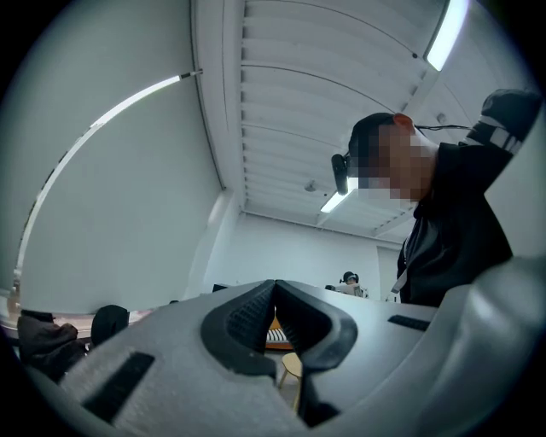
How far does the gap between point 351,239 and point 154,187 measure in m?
4.225

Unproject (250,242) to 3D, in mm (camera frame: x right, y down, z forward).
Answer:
(-480, 540, 2860)

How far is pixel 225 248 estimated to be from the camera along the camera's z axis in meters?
2.450

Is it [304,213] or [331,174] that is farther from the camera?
[304,213]

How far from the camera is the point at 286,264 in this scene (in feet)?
9.167

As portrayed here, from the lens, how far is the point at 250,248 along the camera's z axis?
2.807 metres

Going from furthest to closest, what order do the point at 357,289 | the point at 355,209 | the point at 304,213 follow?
the point at 304,213, the point at 355,209, the point at 357,289

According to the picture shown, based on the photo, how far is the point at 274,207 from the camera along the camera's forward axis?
3.094 metres

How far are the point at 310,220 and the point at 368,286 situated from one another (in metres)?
2.554

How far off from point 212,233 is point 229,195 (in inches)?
28.33

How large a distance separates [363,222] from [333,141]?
2.452 meters

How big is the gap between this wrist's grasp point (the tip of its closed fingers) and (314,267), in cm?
312.5

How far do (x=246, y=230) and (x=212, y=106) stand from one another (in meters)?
2.424

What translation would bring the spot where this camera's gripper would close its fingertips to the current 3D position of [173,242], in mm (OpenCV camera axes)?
(-1109, 215, 1126)

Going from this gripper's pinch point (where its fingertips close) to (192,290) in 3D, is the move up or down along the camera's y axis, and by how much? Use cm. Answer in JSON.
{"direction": "down", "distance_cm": 92.3}

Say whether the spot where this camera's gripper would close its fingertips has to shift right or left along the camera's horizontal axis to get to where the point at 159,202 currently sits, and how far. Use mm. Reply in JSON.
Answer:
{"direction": "left", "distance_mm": 1039}

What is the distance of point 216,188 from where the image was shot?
2.004 meters

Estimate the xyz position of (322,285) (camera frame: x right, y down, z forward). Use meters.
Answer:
(1.174, 1.554, 2.704)

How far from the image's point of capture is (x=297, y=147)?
1606 mm

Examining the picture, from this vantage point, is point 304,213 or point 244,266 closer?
point 244,266

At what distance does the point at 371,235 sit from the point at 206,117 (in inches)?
178.69

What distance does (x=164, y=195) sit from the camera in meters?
1.007

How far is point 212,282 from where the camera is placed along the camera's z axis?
1.906 m

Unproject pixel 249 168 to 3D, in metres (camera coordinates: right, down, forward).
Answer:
(-0.373, -0.853, 2.080)

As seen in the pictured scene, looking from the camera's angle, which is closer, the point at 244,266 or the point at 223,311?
the point at 223,311

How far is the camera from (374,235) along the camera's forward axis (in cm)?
319.6

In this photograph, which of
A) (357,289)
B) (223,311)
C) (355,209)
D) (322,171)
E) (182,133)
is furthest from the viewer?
(355,209)
